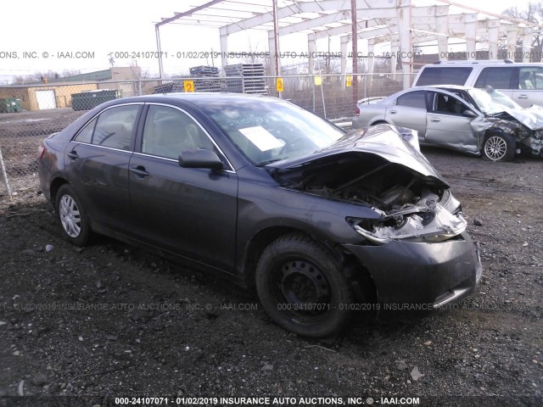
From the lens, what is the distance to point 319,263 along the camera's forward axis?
2.90 metres

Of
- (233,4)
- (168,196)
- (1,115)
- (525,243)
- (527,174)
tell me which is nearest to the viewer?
(168,196)

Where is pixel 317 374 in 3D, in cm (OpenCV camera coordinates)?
(29, 106, 276)

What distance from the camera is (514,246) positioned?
182 inches

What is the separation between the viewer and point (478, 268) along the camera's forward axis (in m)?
3.34

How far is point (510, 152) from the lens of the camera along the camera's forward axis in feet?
29.5

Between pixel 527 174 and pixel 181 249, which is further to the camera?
pixel 527 174

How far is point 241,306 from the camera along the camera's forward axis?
3.59 metres

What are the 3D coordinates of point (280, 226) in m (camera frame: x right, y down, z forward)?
(0.06, 0.16, 3.12)

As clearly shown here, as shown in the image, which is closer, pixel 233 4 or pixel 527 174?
pixel 527 174

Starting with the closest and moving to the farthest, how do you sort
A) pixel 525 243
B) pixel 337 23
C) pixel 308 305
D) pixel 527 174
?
pixel 308 305 < pixel 525 243 < pixel 527 174 < pixel 337 23

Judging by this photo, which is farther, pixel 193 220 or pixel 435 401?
pixel 193 220

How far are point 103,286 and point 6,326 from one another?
2.74 ft

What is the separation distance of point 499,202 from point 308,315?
4.44 m

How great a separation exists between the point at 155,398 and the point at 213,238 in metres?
1.24

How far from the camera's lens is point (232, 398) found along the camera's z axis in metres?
2.57

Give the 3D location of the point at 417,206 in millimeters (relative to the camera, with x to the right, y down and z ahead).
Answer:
(1028, 21, 3160)

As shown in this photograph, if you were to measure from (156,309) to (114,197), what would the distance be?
1206 mm

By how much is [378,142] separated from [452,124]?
7.20 metres

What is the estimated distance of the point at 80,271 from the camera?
4320mm

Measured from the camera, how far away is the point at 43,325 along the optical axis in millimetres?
3391

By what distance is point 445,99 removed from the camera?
9812 mm

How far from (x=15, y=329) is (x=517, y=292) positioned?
3.94 m
